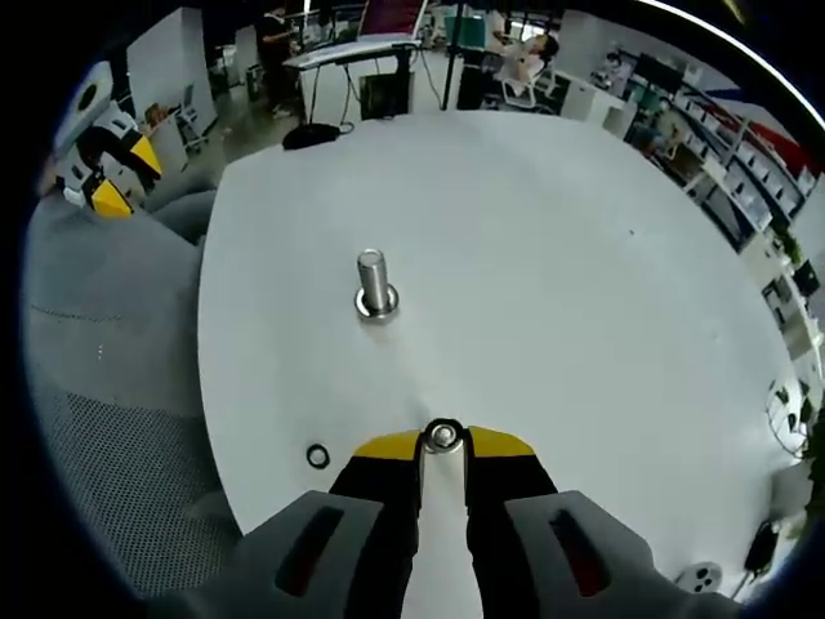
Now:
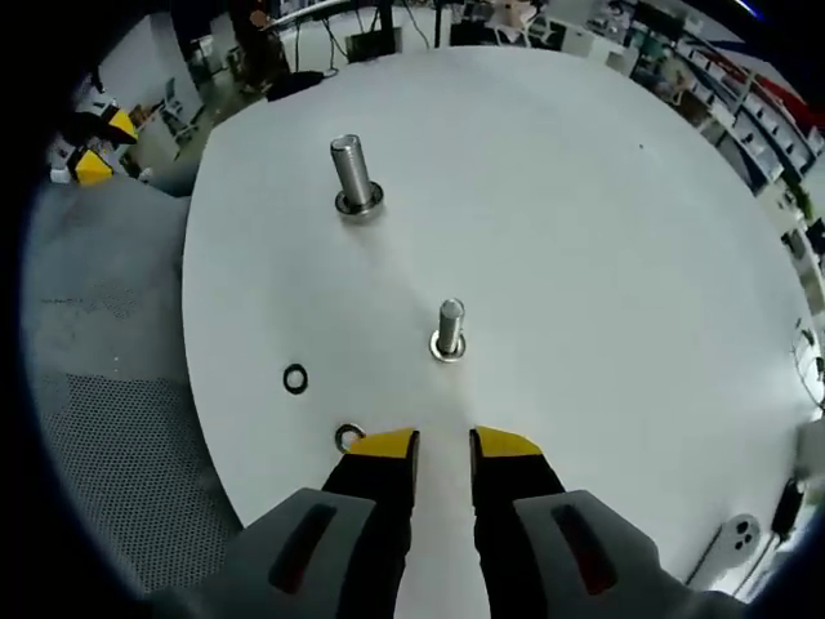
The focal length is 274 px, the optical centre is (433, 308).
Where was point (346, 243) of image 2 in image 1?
[363, 340]
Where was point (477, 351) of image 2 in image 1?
hidden
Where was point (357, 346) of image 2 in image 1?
[374, 437]
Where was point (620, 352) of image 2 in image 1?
[590, 444]
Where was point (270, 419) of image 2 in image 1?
[293, 488]
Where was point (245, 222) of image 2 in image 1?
[262, 295]
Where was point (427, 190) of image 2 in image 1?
[437, 292]
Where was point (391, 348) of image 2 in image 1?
hidden
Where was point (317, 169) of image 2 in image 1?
[334, 251]
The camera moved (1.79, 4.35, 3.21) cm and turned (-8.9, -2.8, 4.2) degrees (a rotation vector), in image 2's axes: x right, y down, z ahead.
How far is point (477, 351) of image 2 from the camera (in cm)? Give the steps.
Match in image 1: hidden, so can't triangulate
Depth by eye ≈ 15.7 cm
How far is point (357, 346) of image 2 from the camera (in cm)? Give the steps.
Match in image 1: (374, 437)
Lens distortion: too large to triangulate
Depth by eye ≈ 15.9 cm
